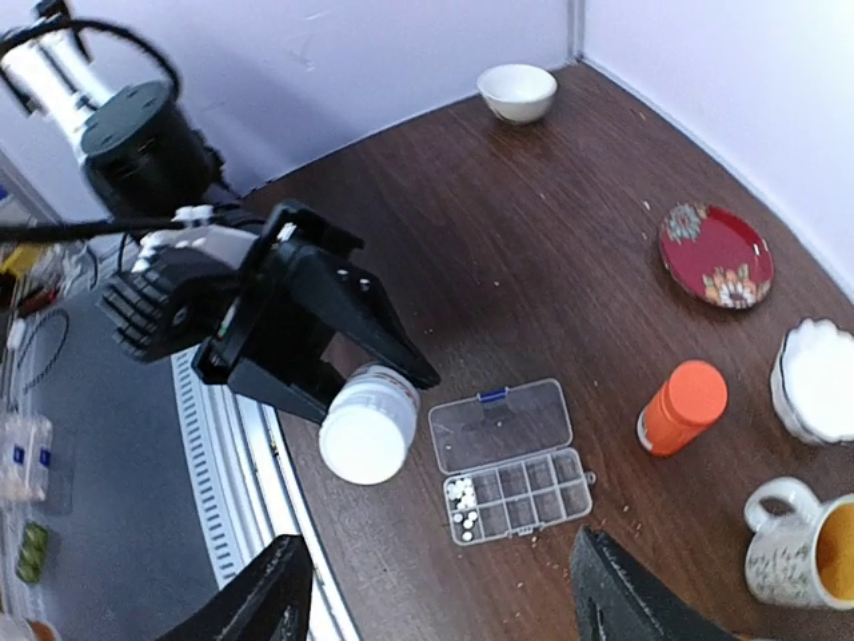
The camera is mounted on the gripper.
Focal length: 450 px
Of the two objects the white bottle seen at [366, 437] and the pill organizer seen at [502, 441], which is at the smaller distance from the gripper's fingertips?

white bottle

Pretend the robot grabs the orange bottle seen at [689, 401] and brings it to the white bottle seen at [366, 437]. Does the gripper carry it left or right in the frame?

left

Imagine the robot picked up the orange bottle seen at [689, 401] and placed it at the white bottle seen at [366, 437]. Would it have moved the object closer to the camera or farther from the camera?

closer

